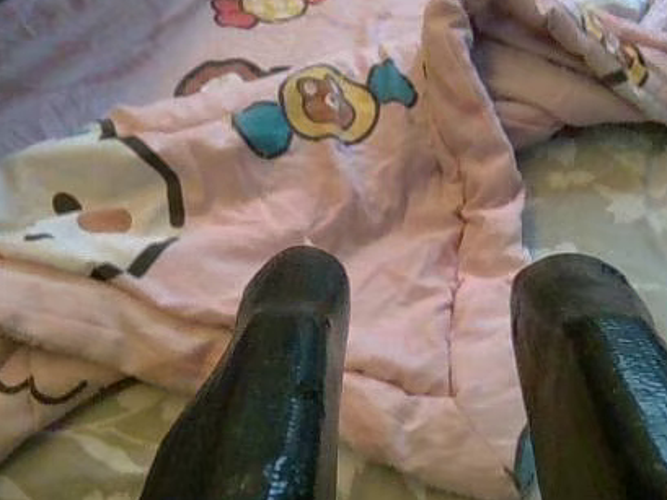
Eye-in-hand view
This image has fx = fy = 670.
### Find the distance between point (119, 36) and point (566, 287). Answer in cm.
59.1 centimeters

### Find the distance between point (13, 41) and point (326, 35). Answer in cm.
26.6 centimeters

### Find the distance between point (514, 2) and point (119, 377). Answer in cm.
35.5 centimeters

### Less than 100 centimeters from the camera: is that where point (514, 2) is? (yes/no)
yes

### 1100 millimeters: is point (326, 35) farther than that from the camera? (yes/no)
no

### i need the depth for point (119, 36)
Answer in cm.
59.6 centimeters

